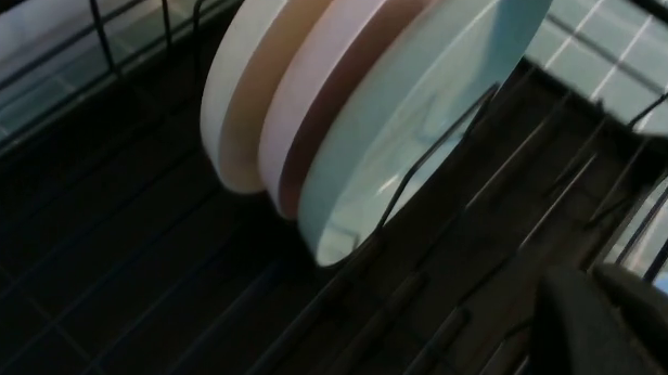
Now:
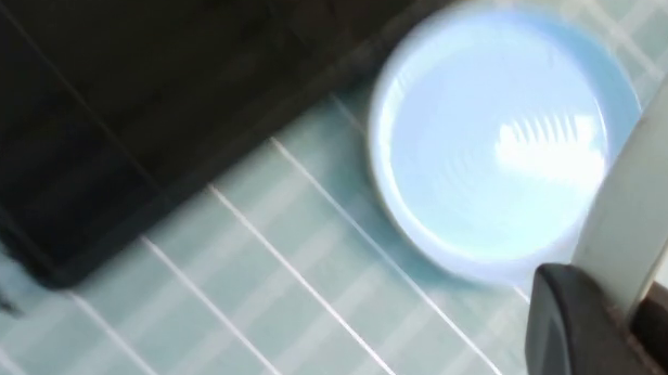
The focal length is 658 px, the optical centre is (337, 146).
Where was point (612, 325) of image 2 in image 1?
on the gripper
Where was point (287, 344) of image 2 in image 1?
out of view
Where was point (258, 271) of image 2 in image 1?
out of view
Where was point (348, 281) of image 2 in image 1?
out of view
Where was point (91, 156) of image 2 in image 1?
out of view
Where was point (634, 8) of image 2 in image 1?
out of view
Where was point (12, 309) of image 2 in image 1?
out of view
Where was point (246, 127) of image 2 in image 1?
out of view
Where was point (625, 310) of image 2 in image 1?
on the gripper
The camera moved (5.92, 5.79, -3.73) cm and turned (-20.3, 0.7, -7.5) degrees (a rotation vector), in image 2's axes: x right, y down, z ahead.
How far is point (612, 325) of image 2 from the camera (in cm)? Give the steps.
In image 1: it moves with the camera, so can't triangulate
Estimated depth ≈ 9.1 cm
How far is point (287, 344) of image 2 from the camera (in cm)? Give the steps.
In image 1: out of view, so can't triangulate
Estimated depth ≈ 41.8 cm
